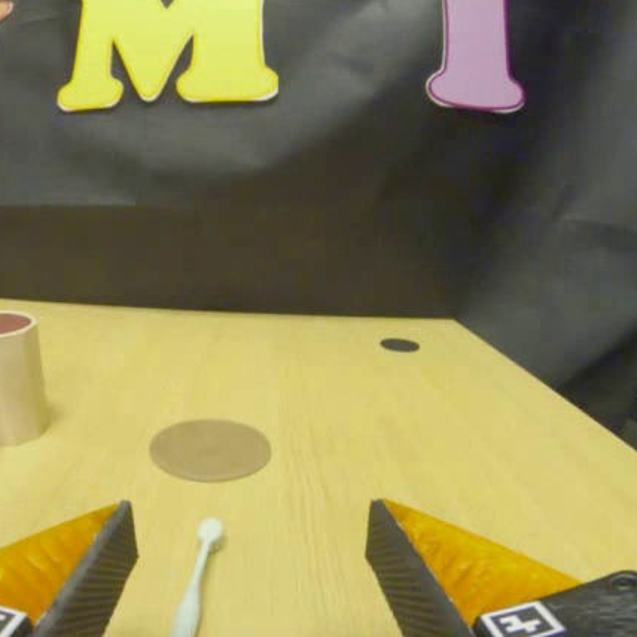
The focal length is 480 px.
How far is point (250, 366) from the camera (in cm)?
49.6
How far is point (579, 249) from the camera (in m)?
0.608
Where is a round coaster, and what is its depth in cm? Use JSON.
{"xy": [212, 451], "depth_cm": 32.0}
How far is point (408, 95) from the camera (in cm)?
58.9
